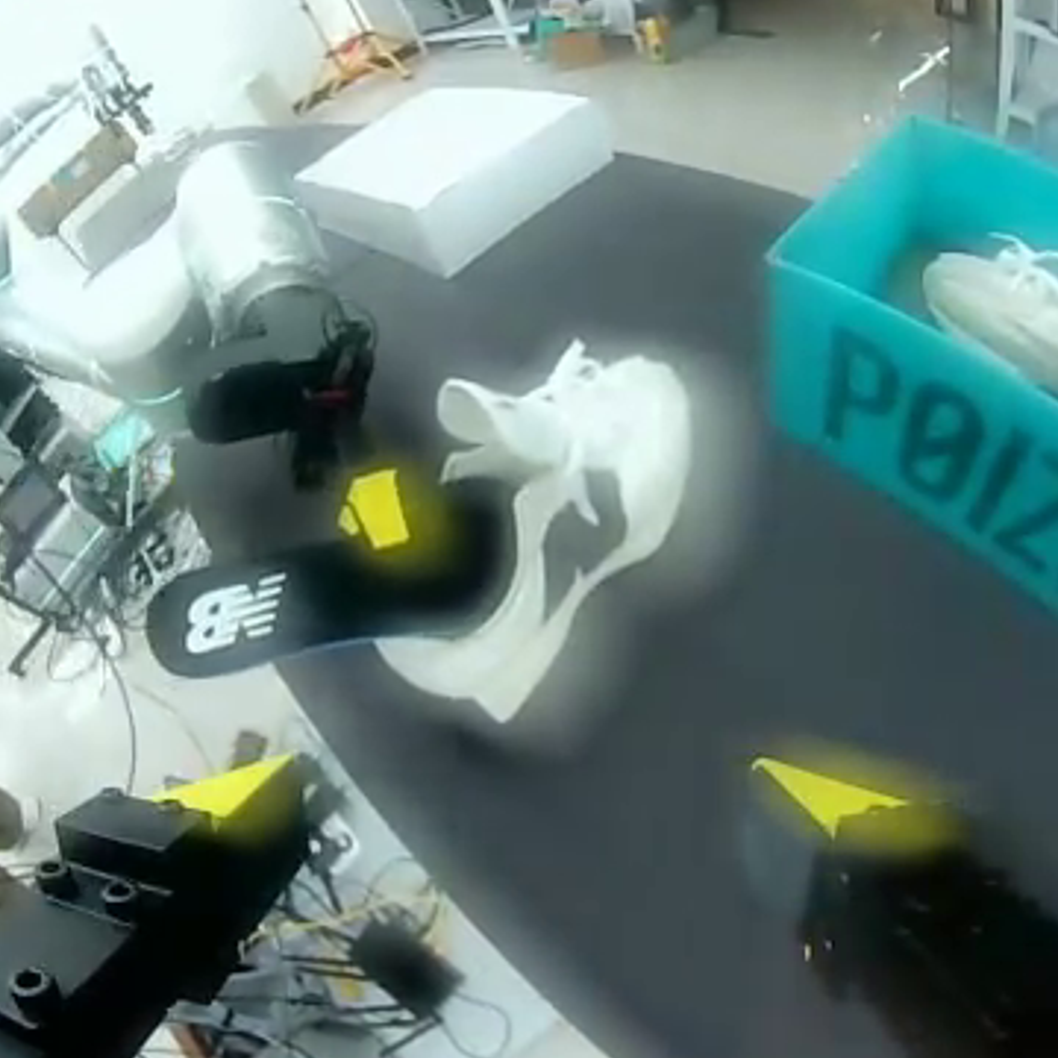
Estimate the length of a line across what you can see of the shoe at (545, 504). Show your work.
Real size ~ 24.8 cm
Edge pixels: (493, 716), (584, 348)
Size in pixels = sqrt((584 - 493)**2 + (716 - 348)**2) = 379 px
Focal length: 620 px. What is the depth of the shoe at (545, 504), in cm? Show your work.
Distance from the camera = focal length * real size / size in pixels = 620 * 24.8 / 379 = 40.6 cm
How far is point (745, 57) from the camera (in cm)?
239.5
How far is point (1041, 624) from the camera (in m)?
0.308
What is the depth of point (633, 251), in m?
0.587
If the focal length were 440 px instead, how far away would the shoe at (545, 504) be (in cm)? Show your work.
Distance from the camera = focal length * real size / size in pixels = 440 * 24.8 / 379 = 28.8 cm
